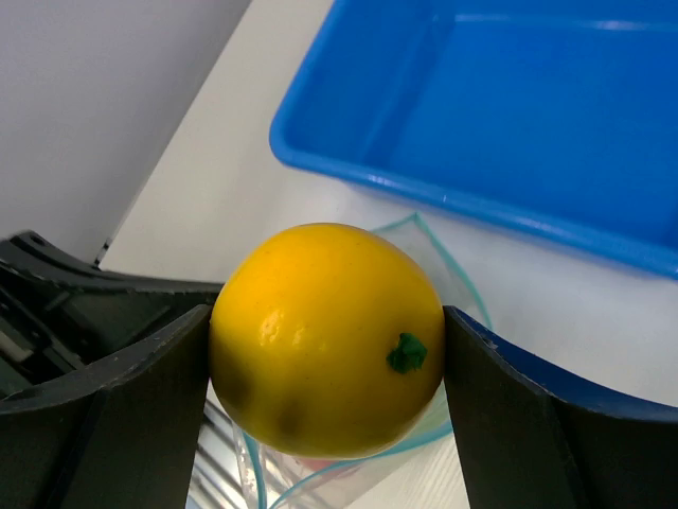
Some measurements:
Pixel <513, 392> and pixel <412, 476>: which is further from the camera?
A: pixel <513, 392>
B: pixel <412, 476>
B: pixel <412, 476>
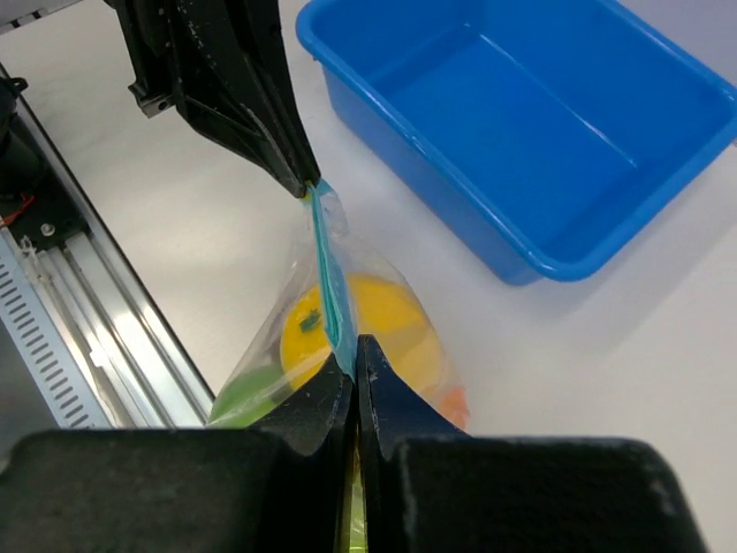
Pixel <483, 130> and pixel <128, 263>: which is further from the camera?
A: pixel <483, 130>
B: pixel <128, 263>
A: pixel <483, 130>
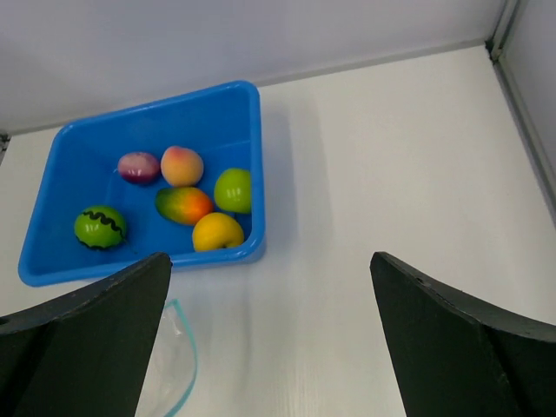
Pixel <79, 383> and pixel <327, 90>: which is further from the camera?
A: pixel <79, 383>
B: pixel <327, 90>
B: pixel <327, 90>
